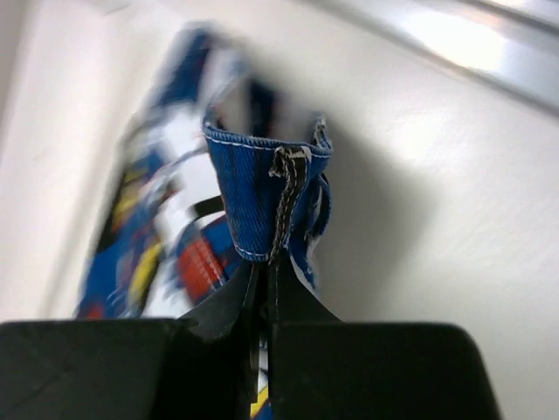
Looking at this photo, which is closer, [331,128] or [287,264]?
[287,264]

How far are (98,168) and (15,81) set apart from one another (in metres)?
0.24

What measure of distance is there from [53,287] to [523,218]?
1.589 feet

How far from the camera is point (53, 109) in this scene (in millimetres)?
429

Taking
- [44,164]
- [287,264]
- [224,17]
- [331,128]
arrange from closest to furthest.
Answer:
[287,264]
[331,128]
[224,17]
[44,164]

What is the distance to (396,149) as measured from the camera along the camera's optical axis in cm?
18.6

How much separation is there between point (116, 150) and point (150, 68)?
0.290 ft

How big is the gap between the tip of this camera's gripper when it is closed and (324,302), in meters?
0.08

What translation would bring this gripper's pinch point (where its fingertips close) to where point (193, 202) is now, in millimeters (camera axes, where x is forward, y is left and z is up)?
(58, 47, 25)

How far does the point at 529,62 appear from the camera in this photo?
15.3 centimetres

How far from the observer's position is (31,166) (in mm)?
466

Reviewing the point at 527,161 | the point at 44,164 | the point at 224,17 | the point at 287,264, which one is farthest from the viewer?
the point at 44,164

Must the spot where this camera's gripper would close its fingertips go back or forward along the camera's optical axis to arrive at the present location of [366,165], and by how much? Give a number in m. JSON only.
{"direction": "forward", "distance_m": 0.046}

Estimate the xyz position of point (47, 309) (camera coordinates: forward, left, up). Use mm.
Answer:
(433, 297, -123)

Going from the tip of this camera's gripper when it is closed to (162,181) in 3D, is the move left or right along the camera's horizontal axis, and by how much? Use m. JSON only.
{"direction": "left", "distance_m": 0.073}

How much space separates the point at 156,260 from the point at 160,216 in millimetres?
29

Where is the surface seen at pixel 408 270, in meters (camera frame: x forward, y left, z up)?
(0.182, -0.067, -0.031)

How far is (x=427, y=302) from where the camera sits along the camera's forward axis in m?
0.18

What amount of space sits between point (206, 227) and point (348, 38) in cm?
13.8

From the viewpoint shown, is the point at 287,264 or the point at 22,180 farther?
the point at 22,180

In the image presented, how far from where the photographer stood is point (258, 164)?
10.6cm

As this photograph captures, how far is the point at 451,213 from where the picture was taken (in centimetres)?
17.1

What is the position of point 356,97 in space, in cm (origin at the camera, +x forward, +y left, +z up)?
(19.9, -4.4, 6.6)

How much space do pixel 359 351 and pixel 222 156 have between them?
8.5cm

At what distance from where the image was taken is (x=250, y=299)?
9.1 cm

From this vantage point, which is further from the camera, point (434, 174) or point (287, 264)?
point (434, 174)

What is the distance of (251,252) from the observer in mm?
120
